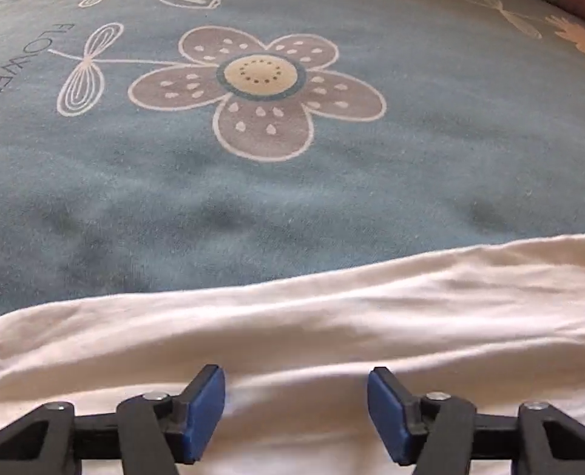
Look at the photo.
Q: Please verify whether the lens is less than 50 centimetres from the blue bed sheet located at (x=240, y=199).
[A] No
[B] Yes
A: B
Q: depth from camera for the white garment located at (x=330, y=326)
[A] 18.3 centimetres
[B] 9.6 centimetres
[C] 34.7 centimetres
[D] 65.8 centimetres
A: A
Q: how far away is the blue bed sheet located at (x=240, y=199) from the spot at pixel (x=496, y=41)
[A] 17.5 centimetres
[B] 34.8 centimetres
[C] 69.3 centimetres
A: B
Q: Camera-wise, the spot at pixel (x=496, y=41) or the spot at pixel (x=358, y=232), which is closer?
[A] the spot at pixel (x=496, y=41)
[B] the spot at pixel (x=358, y=232)
A: B
